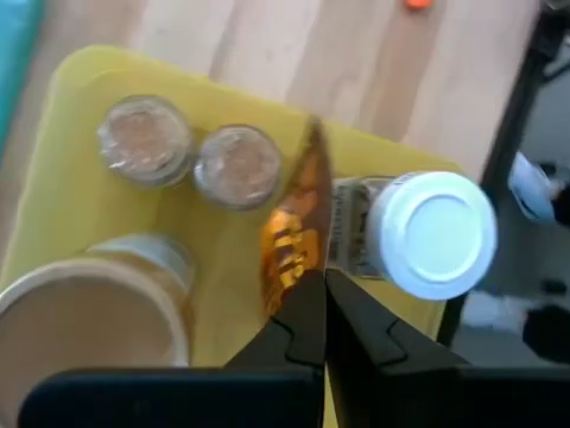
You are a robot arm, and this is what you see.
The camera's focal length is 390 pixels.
Tell me if pixel (x=533, y=164) is nearer to the camera than 2000 mm. (yes/no)

yes

What distance is pixel (x=147, y=87) from the camera at? Answer in a sentence.

The estimated depth of pixel (x=147, y=87) from the camera is 214 mm.

Is pixel (x=67, y=245) in excess of 420 mm from the lens? (yes/no)

no

Depth of pixel (x=386, y=344) from the viewer? Answer in a sentence.

Pixel (x=386, y=344) has a depth from the camera of 64 mm.

Depth reading at pixel (x=122, y=193)? Answer in a sentence.

The camera's distance to pixel (x=122, y=193) comes out to 213 mm.

How far away from the viewer does pixel (x=49, y=367) sit? Answer in a sentence.

Pixel (x=49, y=367) has a depth from the camera of 107 mm.

